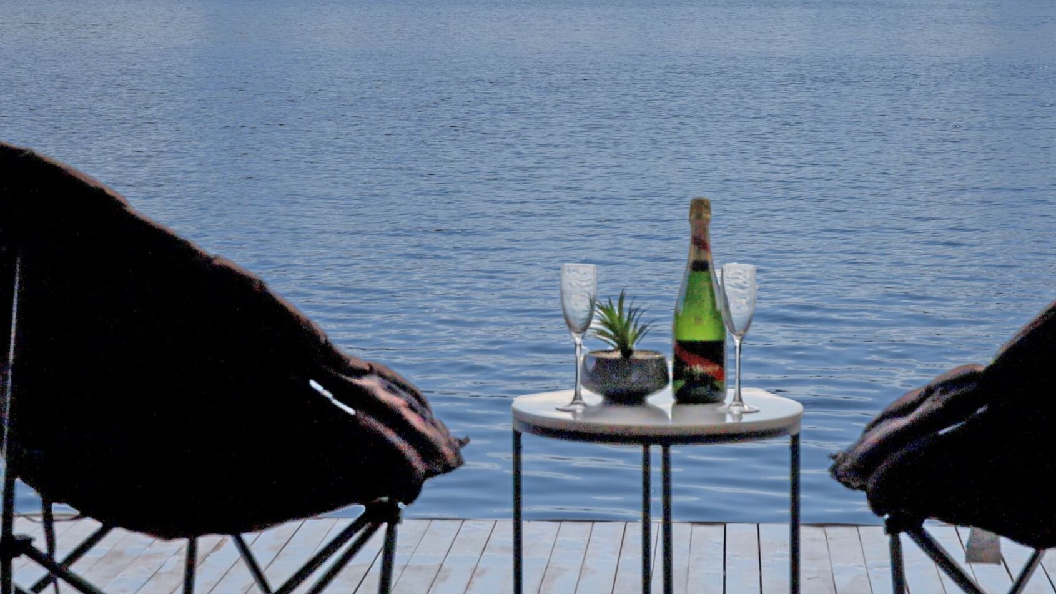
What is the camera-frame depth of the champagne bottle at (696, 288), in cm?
294.1
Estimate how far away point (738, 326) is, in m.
2.89
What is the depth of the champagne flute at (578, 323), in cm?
293.9
